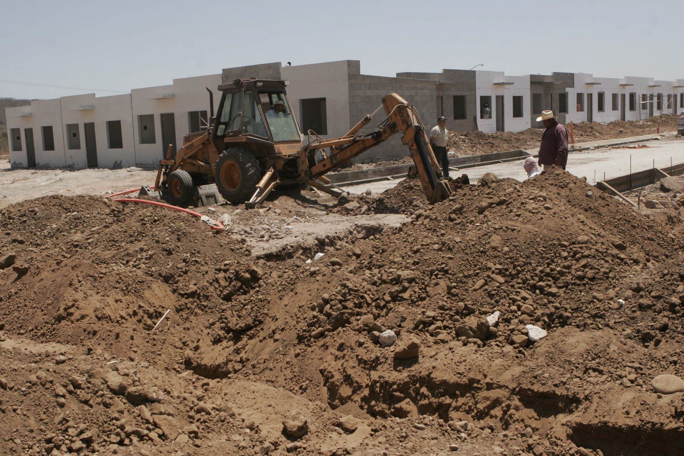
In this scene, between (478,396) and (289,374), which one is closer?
(478,396)

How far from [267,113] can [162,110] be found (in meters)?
17.1

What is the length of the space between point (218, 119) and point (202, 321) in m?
6.81

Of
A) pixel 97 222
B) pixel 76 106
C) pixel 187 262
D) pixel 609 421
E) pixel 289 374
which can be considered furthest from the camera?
pixel 76 106

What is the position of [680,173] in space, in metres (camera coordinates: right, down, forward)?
(8.56, -1.38, 16.42)

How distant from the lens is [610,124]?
143 feet

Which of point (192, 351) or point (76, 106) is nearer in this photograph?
point (192, 351)

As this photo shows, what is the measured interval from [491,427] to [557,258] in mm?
2111

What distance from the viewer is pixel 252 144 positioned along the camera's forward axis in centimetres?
1267

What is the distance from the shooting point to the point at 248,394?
5324 mm

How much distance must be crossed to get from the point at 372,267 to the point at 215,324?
5.70ft

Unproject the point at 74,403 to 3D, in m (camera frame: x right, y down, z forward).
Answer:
(-1.83, 1.20, 4.44)

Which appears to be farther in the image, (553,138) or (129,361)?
(553,138)

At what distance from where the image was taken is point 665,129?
4341cm

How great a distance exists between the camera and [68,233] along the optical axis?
9.30 meters

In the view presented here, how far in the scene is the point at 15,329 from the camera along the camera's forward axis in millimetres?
6754

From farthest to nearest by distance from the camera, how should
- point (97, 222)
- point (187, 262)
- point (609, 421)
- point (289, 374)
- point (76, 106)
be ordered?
point (76, 106) → point (97, 222) → point (187, 262) → point (289, 374) → point (609, 421)

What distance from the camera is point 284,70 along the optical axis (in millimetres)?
24312

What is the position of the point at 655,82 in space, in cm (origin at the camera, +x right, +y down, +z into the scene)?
(2649, -1232, 5488)

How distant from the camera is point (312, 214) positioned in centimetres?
1177

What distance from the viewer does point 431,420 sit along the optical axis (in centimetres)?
458

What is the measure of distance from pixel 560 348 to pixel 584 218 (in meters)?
2.69

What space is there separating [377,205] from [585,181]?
13.6 feet
